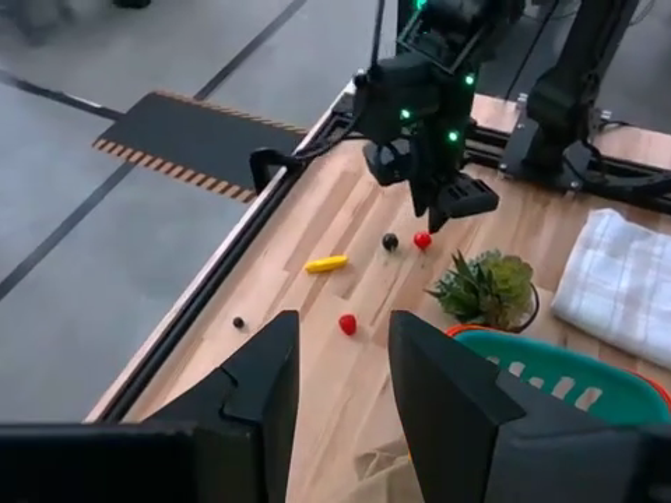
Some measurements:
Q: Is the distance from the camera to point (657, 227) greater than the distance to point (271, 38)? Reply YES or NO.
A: NO.
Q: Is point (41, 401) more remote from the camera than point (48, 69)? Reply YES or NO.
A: NO.
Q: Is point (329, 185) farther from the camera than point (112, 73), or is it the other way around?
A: Point (112, 73).
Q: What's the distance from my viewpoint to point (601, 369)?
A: 0.47 metres.
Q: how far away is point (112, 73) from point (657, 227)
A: 2.81 metres.
